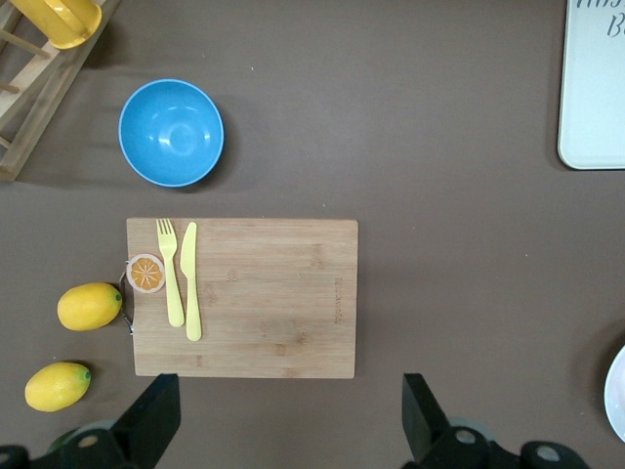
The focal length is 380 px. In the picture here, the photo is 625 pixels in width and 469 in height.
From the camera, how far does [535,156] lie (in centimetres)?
53.8

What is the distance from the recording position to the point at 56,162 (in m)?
0.540

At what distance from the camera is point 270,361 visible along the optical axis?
56.3cm

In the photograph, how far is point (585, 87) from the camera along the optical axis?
1.716 ft

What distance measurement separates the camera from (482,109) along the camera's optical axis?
53.0 centimetres

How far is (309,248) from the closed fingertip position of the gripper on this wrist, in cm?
38.0

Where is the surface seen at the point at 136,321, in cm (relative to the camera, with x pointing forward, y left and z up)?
(55.4, 26.4, -12.2)

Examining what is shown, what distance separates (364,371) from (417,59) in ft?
1.510

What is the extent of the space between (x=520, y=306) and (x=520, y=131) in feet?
0.840

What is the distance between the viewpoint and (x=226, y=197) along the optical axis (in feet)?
1.792

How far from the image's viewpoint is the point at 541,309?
56.5cm

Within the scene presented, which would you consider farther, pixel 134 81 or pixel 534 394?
pixel 534 394

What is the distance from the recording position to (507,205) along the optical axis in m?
0.546

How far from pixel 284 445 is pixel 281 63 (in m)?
0.573

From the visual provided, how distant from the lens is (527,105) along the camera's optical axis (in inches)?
20.83

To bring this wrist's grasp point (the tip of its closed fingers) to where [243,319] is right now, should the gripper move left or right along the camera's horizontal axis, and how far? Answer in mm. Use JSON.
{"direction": "left", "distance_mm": 95}

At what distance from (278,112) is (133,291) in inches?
13.24

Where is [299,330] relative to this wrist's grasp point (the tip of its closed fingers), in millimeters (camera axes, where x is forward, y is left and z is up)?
(392, 14, -73)

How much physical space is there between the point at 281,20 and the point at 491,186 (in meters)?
0.376

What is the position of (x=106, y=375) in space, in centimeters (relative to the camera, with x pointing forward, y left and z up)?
(57.9, 32.2, -21.1)

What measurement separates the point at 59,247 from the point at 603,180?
801mm

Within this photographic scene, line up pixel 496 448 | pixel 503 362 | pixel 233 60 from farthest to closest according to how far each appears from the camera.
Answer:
pixel 503 362, pixel 233 60, pixel 496 448

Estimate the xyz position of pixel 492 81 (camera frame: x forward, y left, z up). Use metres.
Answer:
(0.525, -0.248, 0.220)

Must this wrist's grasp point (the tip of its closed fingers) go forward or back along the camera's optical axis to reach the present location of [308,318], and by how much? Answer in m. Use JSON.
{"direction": "forward", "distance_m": 0.390}

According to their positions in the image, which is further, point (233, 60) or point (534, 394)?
point (534, 394)

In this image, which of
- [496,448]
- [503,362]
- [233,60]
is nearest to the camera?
[496,448]
